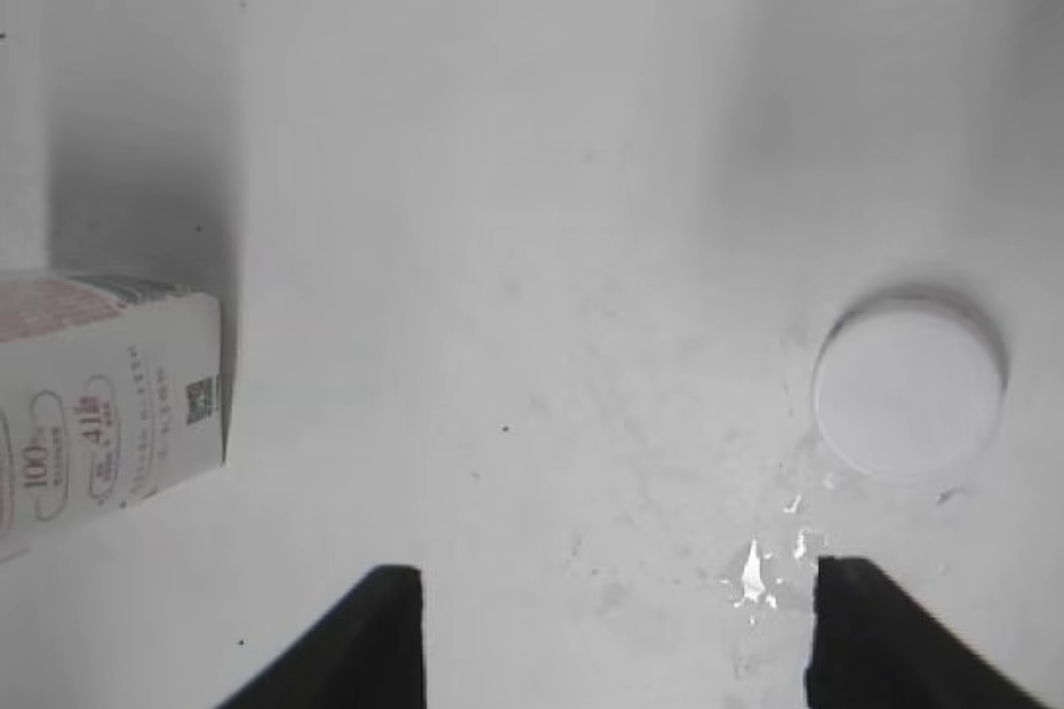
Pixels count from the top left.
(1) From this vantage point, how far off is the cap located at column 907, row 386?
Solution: Close to 20.9 centimeters.
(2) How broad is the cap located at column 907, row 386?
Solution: It's about 4.0 centimeters across.
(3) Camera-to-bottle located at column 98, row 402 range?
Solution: About 22.0 centimeters from the camera.
